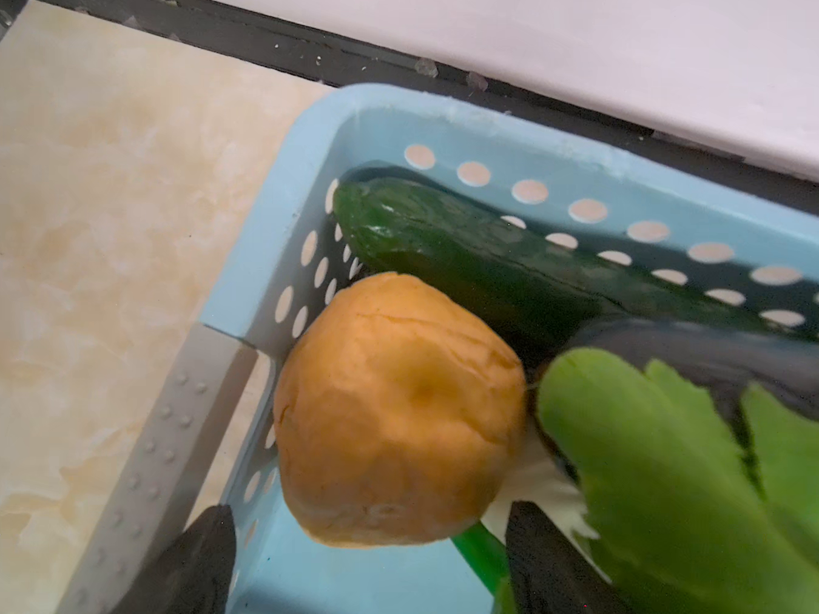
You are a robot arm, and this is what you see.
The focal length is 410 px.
(1) If you index the photo as a matrix with rows counted from the top, does the orange-tan potato-like toy sit in an earlier row than the cucumber?
Solution: no
(2) In pixel coordinates with the origin at the top-left and y increasing downward, which has the smaller y value: the orange-tan potato-like toy or the cucumber?
Solution: the cucumber
